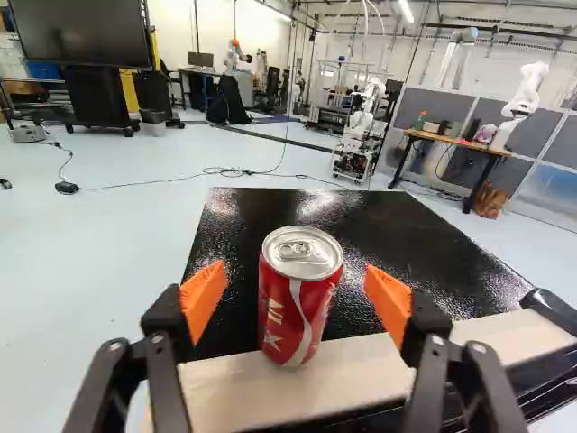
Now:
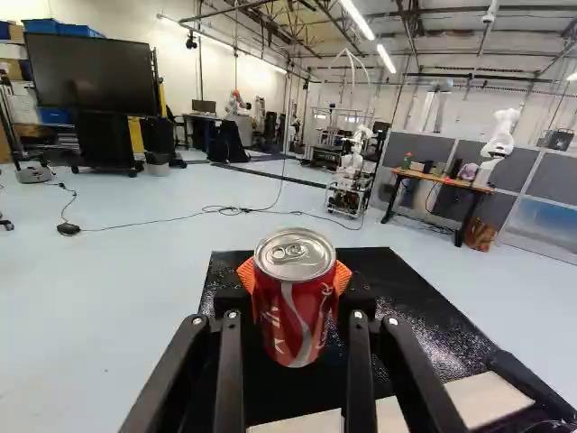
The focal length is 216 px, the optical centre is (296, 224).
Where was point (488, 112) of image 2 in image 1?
[510, 72]
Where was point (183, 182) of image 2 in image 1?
[182, 143]
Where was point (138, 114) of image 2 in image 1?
[130, 66]
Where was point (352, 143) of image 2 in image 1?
[363, 99]
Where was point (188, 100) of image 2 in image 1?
[184, 52]
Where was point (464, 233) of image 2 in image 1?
[474, 199]
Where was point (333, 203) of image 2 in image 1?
[338, 167]
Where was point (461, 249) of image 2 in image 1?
[468, 216]
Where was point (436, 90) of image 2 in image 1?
[458, 41]
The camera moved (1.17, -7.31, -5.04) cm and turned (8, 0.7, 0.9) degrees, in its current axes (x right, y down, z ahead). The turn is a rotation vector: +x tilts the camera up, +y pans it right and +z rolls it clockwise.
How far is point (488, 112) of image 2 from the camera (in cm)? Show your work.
Match in image 1: (510, 72)
Lens distortion: too large to triangulate
Estimated depth ≈ 599.4 cm
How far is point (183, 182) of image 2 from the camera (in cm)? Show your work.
Match in image 1: (182, 143)
Lens distortion: small
With the camera's turn undone = (182, 143) rotated by (-8, -0.7, -0.9) degrees = (182, 177)
Shift in y = 177 - 182 = -5 px, too small to triangulate
Estimated depth ≈ 361.5 cm
